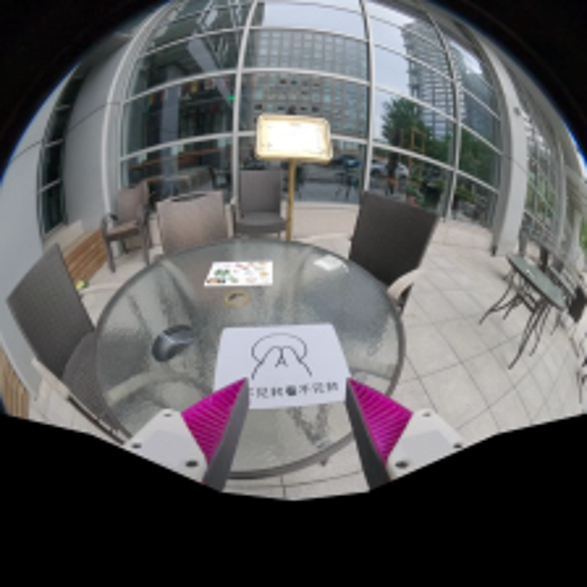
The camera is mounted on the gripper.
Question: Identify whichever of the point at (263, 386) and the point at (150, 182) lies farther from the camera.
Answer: point at (150, 182)

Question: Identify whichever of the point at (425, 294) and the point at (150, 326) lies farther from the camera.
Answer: point at (425, 294)

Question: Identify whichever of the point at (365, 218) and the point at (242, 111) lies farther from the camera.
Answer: point at (242, 111)

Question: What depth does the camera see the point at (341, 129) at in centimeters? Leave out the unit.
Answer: 242

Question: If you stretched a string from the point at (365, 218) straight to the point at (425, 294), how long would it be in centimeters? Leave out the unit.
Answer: 125

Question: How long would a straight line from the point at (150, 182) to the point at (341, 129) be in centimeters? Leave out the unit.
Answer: 276

